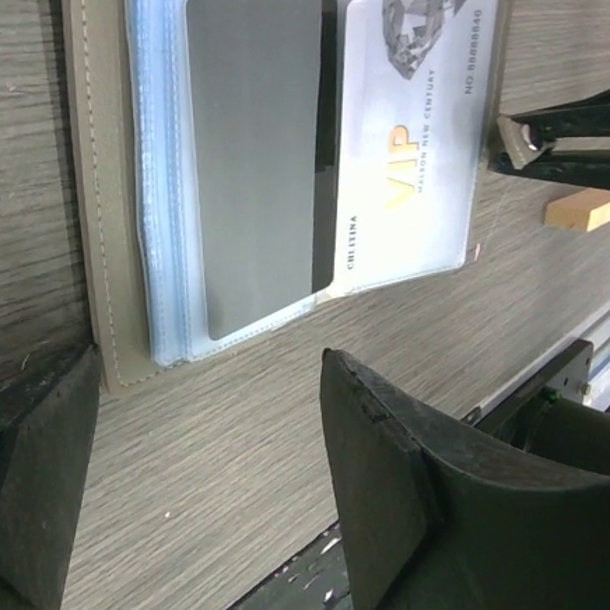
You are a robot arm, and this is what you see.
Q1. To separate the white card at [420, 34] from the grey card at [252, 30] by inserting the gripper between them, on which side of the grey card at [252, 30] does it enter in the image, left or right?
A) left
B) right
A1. B

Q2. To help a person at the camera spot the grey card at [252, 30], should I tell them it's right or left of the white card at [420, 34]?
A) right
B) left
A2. B

